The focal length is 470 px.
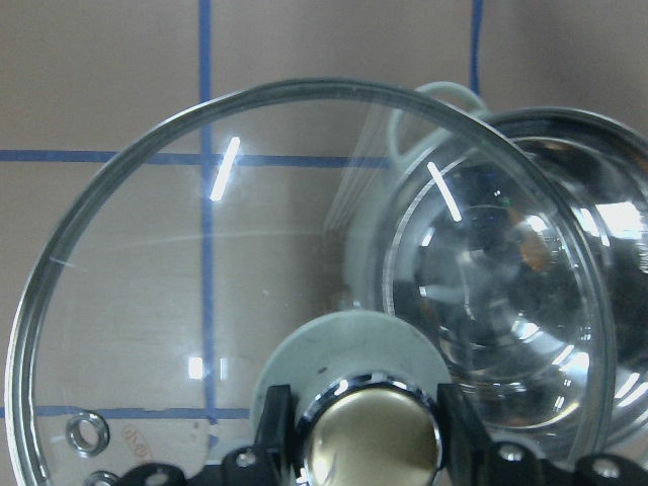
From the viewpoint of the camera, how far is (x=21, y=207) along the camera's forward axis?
0.424m

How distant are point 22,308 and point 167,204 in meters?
0.260

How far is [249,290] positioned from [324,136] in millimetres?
158

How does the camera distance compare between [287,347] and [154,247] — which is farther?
[154,247]

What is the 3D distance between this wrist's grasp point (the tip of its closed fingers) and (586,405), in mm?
116

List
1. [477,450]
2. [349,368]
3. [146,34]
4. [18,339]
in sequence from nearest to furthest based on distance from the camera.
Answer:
1. [477,450]
2. [349,368]
3. [18,339]
4. [146,34]

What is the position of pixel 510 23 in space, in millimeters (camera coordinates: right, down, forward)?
(165, -197, 422)

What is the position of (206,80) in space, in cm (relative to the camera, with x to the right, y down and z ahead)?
(-11.0, -14.5, 42.0)

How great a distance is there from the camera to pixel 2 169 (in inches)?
16.59

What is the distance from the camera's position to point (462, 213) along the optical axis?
25.9 cm

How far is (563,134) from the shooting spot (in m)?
0.319

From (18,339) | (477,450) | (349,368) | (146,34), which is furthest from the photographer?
(146,34)

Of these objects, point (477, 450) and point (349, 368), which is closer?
point (477, 450)

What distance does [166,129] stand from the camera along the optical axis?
0.198 metres

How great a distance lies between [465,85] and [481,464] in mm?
379

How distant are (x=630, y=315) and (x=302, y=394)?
322mm

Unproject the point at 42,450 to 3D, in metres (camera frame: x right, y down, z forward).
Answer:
(-0.109, 0.079, 0.178)

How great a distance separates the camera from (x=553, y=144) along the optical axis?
0.325 meters

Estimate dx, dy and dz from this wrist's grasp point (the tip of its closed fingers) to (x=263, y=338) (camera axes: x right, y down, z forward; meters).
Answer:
(-0.072, 0.032, 0.278)

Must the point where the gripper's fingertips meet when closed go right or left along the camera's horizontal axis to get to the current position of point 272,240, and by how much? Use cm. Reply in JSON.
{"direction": "left", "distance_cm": 6.3}

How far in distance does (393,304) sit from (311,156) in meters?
0.183

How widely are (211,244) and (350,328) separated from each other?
11.92 inches

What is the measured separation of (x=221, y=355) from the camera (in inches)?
17.29

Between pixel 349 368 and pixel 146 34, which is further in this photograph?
pixel 146 34

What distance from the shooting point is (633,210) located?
1.116ft

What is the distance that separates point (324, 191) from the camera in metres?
0.431

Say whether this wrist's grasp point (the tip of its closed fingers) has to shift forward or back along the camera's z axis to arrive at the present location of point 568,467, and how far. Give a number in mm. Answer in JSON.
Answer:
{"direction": "forward", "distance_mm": 53}
